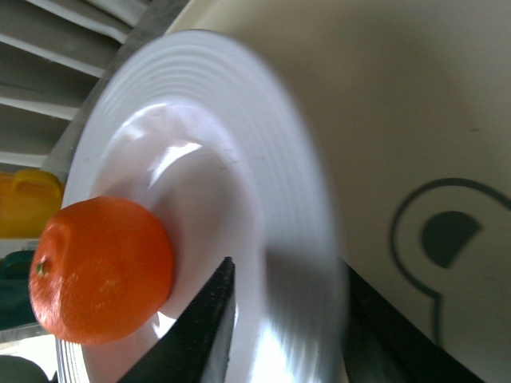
the yellow mug at (30, 191) forward distance from tips along the tool axis (millimeters):
199
remaining stroke from the jaw tips to the orange at (104, 261) (millimeters):
31
left or right from the fingertips to the yellow mug at (30, 191):
left
the orange at (104, 261) lateral offset from the jaws (millimeters):
75 to the left
